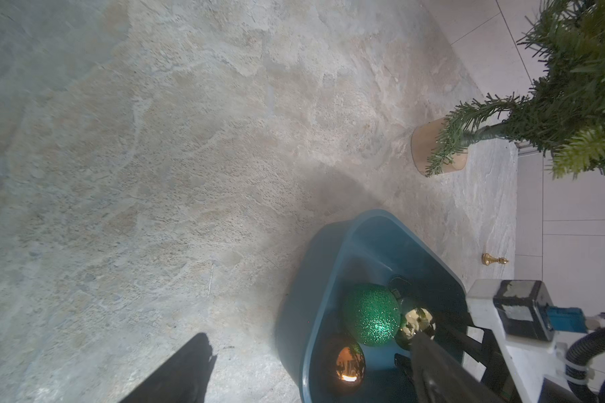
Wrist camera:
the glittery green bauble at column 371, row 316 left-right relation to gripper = right
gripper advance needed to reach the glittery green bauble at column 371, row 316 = 8.2 cm
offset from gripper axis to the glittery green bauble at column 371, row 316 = 5.5 cm to the right / 8.8 cm down
